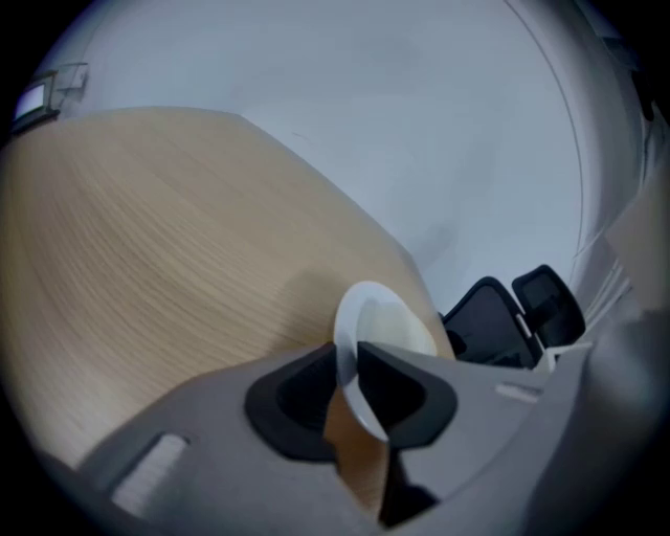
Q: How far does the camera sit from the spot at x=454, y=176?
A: 498 millimetres
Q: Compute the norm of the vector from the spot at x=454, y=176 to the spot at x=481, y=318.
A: 603 millimetres
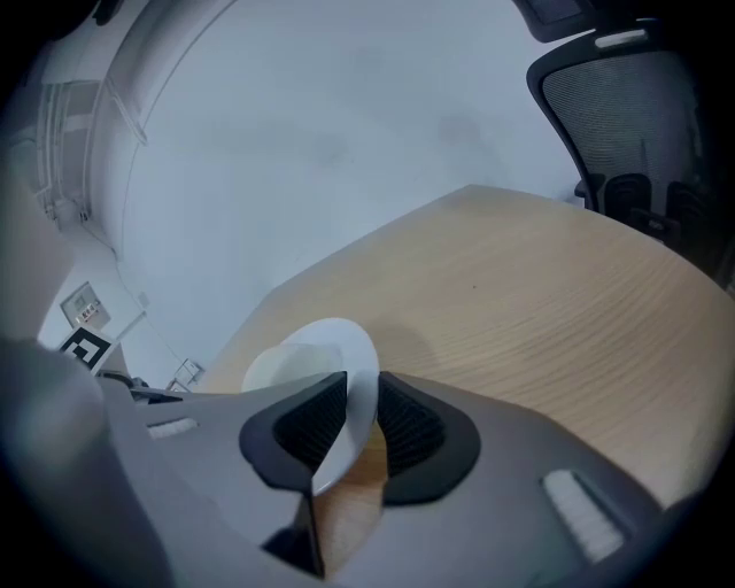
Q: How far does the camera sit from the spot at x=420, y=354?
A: 145 millimetres
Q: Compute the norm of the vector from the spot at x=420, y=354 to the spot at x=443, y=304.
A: 61 millimetres
